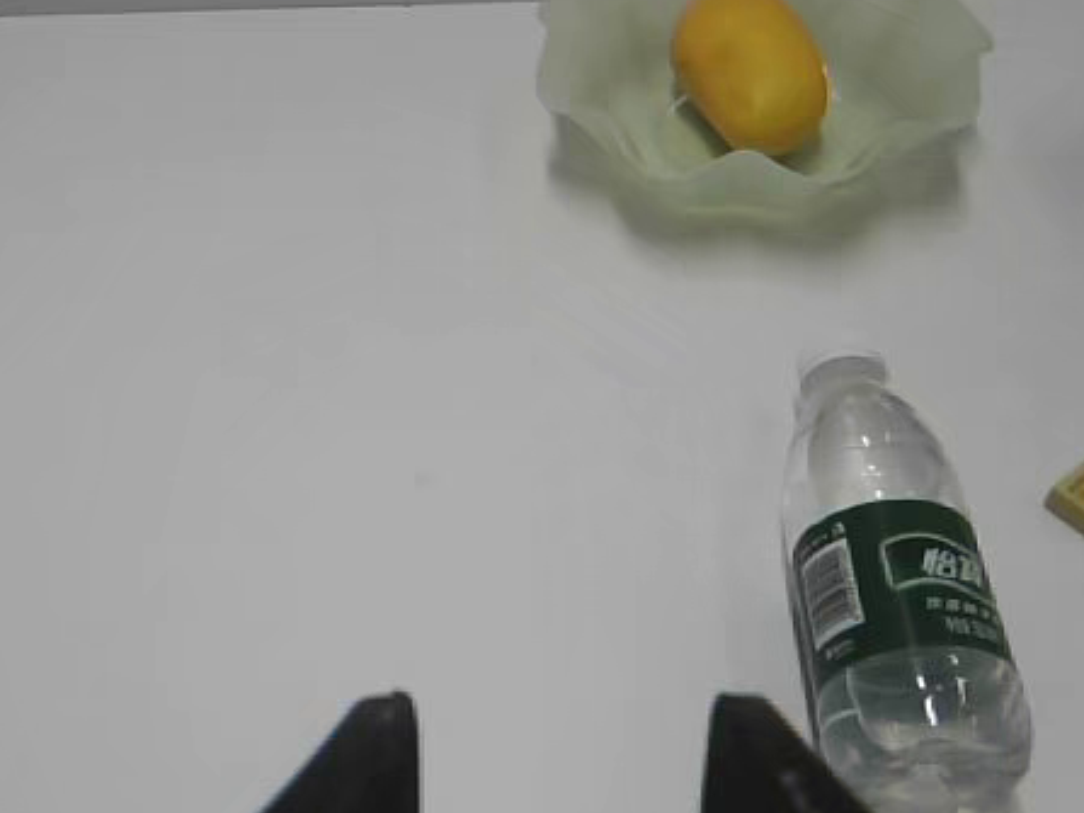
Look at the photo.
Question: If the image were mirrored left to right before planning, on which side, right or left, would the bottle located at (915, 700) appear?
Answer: Left

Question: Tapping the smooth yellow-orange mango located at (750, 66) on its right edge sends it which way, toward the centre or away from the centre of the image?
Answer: Toward the centre

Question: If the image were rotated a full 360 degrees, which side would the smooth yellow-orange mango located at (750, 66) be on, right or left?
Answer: Right

